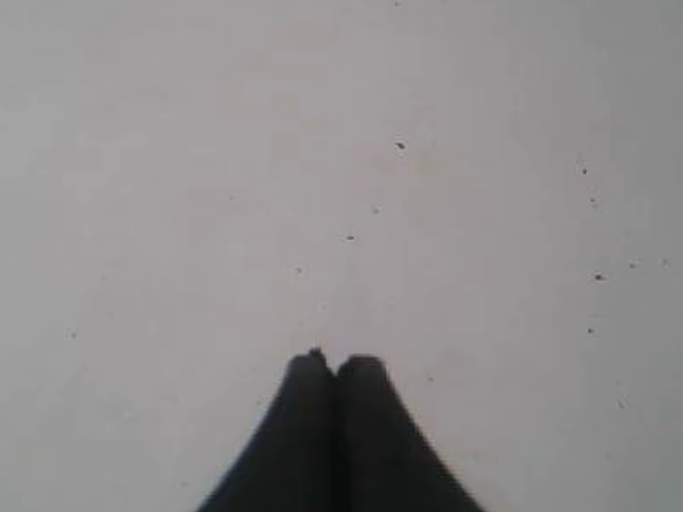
Given the surface at [180, 43] and the surface at [433, 54], return the one farther from the camera.

surface at [180, 43]

What's the z-distance of the surface at [507, 492] from the camera, in cm? Roughly is fine. Just the number.

26

Is the surface at [14, 74] further away from the camera than the surface at [661, 61]?

yes

Work out which of the surface at [31, 68] and the surface at [571, 492] is closer to the camera.

surface at [571, 492]

Tell me the distance between the surface at [14, 74] and the surface at [180, 43]. Report lengths in cm. Roughly is fine. Just the number.

11

